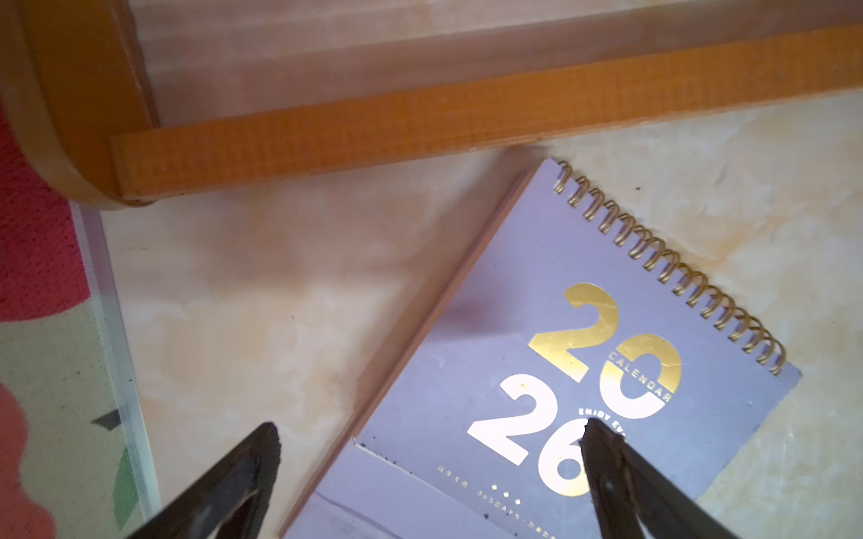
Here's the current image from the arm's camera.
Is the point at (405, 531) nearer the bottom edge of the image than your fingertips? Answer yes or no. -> Yes
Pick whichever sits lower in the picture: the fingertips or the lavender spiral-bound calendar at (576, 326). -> The fingertips
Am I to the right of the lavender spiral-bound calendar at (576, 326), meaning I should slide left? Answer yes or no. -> No
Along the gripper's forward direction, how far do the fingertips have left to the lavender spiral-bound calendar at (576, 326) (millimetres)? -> Approx. 41 millimetres
